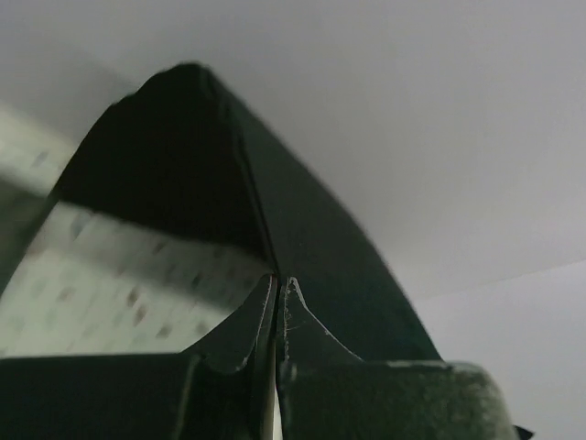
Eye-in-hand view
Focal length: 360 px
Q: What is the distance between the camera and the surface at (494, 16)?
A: 12.8 in.
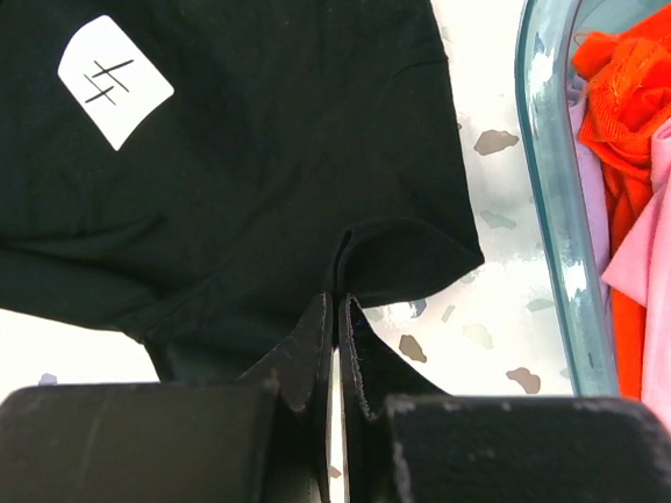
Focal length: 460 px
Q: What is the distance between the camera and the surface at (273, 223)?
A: 9.9 in.
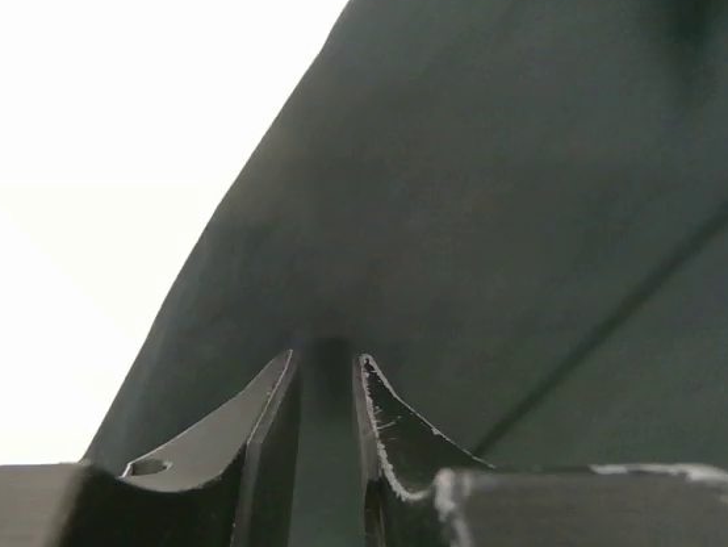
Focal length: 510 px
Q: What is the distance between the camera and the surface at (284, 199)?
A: 5.8 in.
